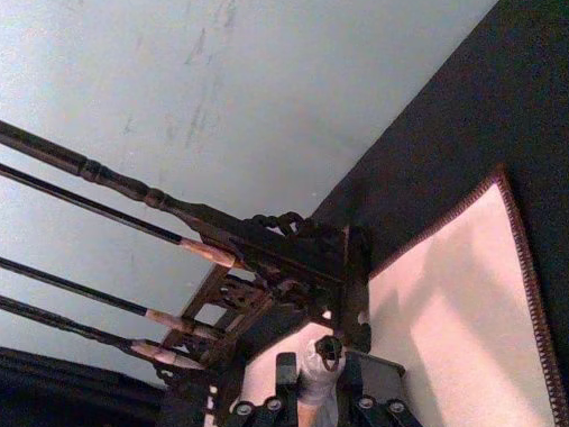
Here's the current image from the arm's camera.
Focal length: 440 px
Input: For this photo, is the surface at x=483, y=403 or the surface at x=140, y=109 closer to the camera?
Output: Pretty sure it's the surface at x=483, y=403.
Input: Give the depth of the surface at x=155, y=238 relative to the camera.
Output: About 60.8 cm.
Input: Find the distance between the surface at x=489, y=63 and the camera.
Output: 29.0 cm or so.
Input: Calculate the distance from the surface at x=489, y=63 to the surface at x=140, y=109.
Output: It's about 31.4 cm.
